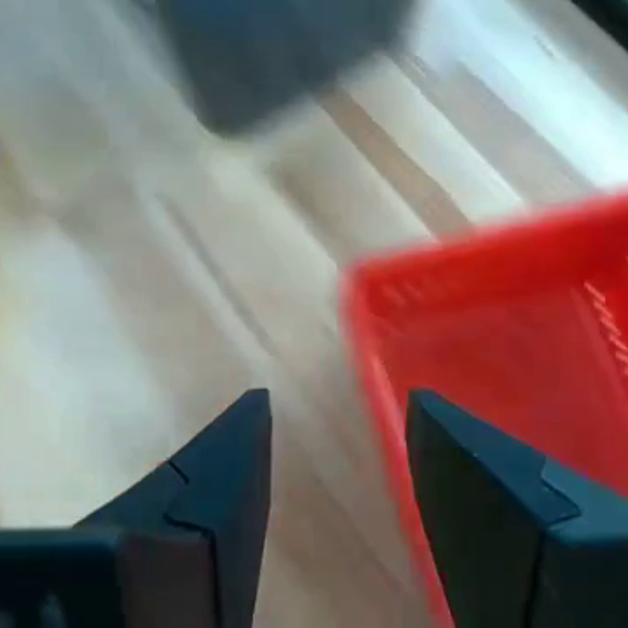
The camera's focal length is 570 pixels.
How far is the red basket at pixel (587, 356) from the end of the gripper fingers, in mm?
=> 166
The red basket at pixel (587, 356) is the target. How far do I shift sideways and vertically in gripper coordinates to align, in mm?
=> 113 right / 41 down
